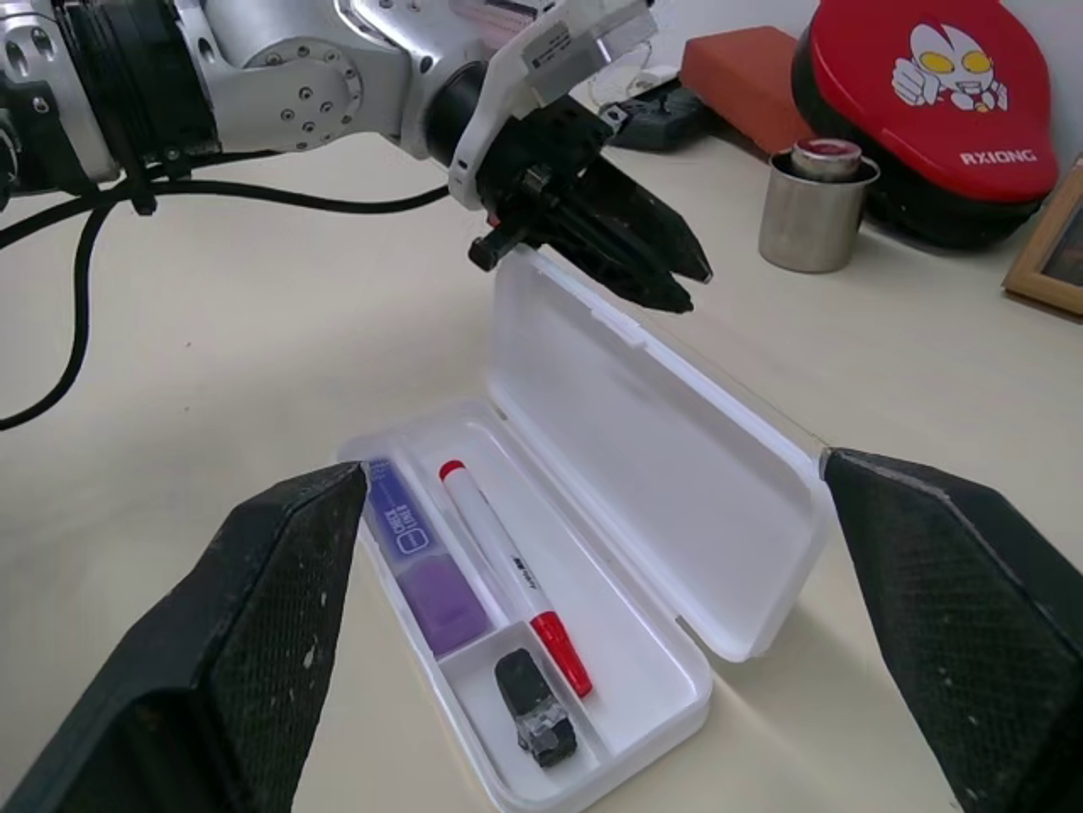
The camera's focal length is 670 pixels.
How wide is the purple highlighter at (449, 613) where the fingers would close on it? -> approximately 2.4 centimeters
which one closer to camera, the red marker at (467, 498) or the purple highlighter at (449, 613)? -> the purple highlighter
